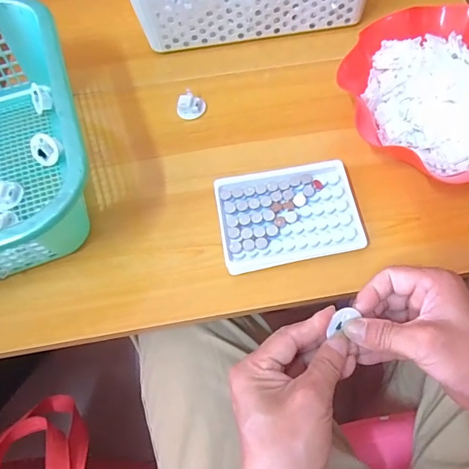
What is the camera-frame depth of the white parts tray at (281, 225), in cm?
41.2
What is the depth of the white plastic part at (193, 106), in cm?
48.1
